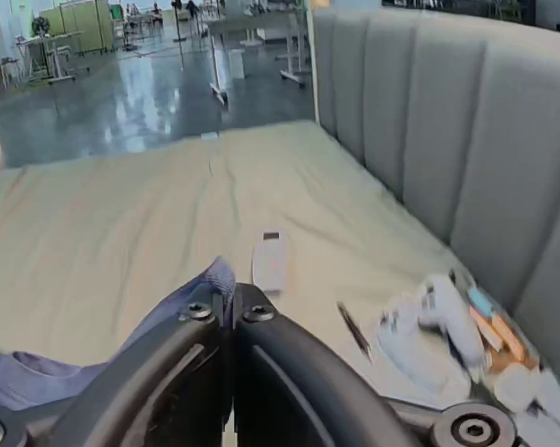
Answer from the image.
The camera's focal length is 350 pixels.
<question>From the viewpoint of this shot, is the spot at pixel [25, 173] under 42 cm away?</question>
<answer>No</answer>
<question>From the viewpoint of this shot, is the spot at pixel [426, 233] under 30 cm away?</question>
<answer>No</answer>
<question>From the viewpoint of this shot, is the spot at pixel [410, 359] under 78 cm away?</question>
<answer>Yes</answer>
